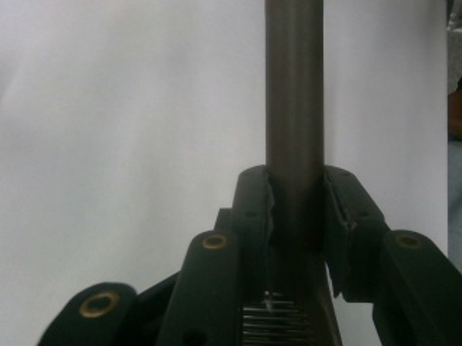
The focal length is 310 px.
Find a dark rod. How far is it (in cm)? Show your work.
Position in the image: (295, 16)
Endpoints: (266, 126), (322, 126)
Apparent size = 322 - 266 = 56 px
Actual size ≈ 1.5 cm
Depth = focal length · actual size / apparent size = 310 · 1.5 / 56 = 8.3 cm
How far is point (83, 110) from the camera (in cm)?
20.9
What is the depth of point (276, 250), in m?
0.086
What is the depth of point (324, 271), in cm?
8.6
